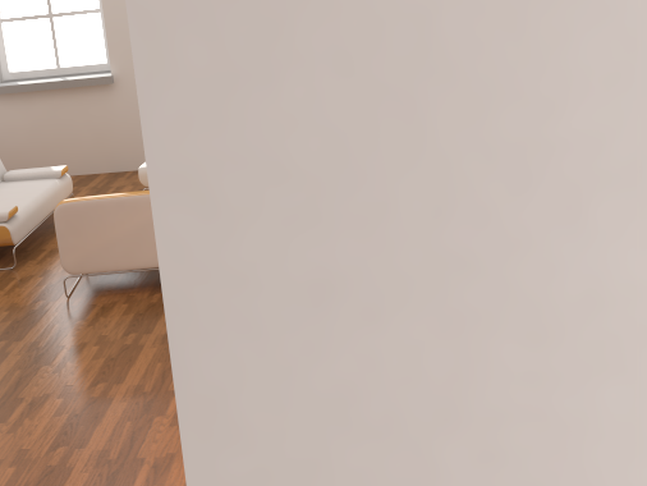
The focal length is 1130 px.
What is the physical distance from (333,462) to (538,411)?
6.9 inches

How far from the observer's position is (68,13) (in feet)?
39.1

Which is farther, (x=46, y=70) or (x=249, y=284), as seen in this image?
(x=46, y=70)

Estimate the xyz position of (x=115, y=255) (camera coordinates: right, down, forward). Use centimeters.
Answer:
(-136, 8, 734)

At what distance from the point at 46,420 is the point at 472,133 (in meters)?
4.84

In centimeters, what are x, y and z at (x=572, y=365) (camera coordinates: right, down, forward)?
(20, 10, 93)

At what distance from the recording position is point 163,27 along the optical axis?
34.3 inches

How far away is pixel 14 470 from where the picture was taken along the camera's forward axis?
486cm

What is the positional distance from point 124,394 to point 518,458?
4887 mm

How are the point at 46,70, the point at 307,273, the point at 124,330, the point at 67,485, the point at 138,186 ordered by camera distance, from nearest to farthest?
the point at 307,273 < the point at 67,485 < the point at 124,330 < the point at 138,186 < the point at 46,70

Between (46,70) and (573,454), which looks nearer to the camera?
(573,454)

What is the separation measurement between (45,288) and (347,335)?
7083 mm

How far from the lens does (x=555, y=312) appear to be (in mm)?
915

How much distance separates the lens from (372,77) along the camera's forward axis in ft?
2.87

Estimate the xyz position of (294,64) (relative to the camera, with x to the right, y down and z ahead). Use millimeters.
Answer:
(-23, -134, 875)

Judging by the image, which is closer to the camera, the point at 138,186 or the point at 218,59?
the point at 218,59

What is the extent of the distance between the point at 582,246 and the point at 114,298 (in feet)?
21.8

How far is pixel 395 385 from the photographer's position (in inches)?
36.9

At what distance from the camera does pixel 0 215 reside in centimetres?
826

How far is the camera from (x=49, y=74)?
12.1 m

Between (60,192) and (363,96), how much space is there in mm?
9149

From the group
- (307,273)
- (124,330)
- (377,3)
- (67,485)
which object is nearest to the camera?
(377,3)

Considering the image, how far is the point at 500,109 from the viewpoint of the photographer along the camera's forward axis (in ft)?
2.88
